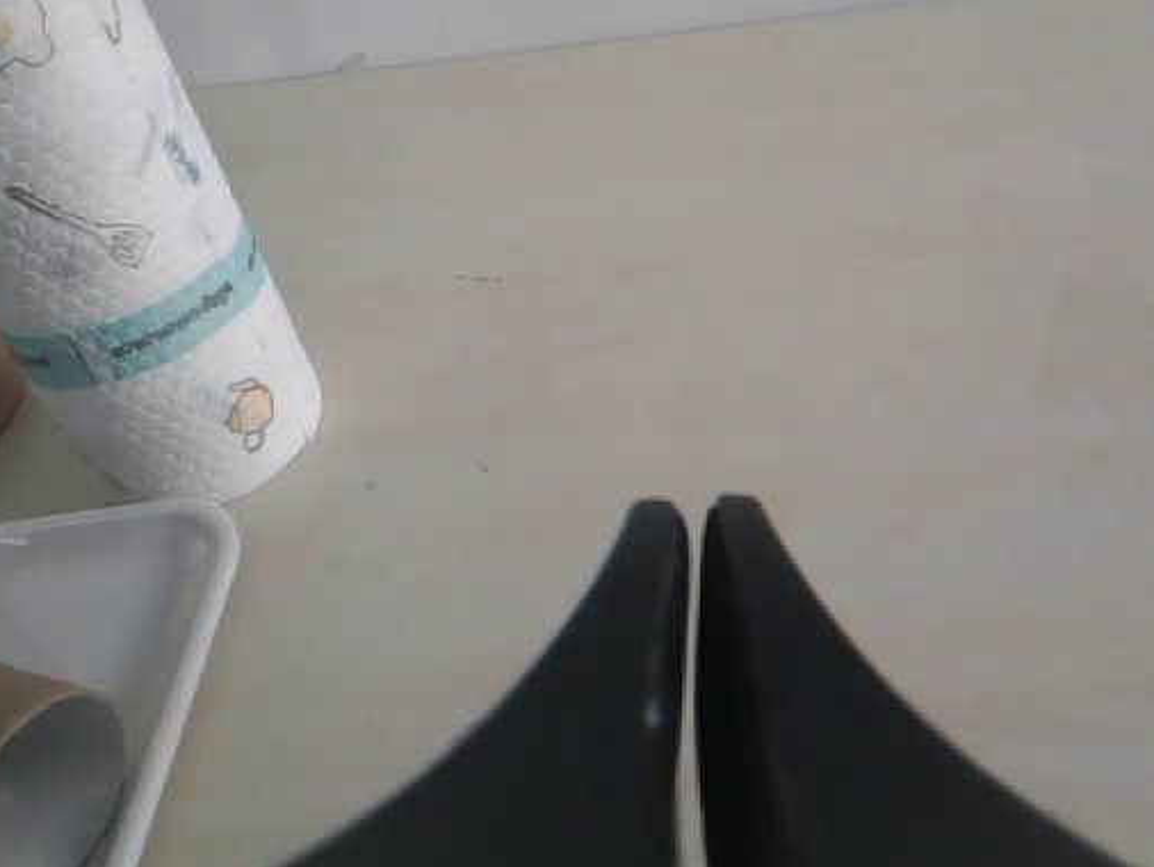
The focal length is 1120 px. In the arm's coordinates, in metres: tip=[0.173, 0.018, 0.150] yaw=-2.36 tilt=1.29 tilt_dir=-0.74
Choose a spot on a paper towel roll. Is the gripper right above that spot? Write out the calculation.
Paper towel roll: at (115, 233)
Going straight down, the gripper lands: below the image
Error right in the image ≈ -0.183 m
Error up in the image ≈ 0.199 m
Image right, in the arm's axes = (cos(yaw), sin(yaw)) = (cos(-2.36), sin(-2.36)) = (-0.710, -0.704)
Image up, in the arm's axes = (-sin(yaw), cos(yaw)) = (0.704, -0.710)
Move = error right · image right + error up · image up = -0.183 · (-0.710, -0.704) + 0.199 · (0.704, -0.710) = (0.270, -0.012) m
New position = tip + move = (0.173, 0.018) + (0.270, -0.012) = (0.443, 0.006) m
Distance to move = √(0.270² + (-0.012)²) = 0.270 m
Lined up (within 0.02 m)? 0.270 ≥ 0.02, so no
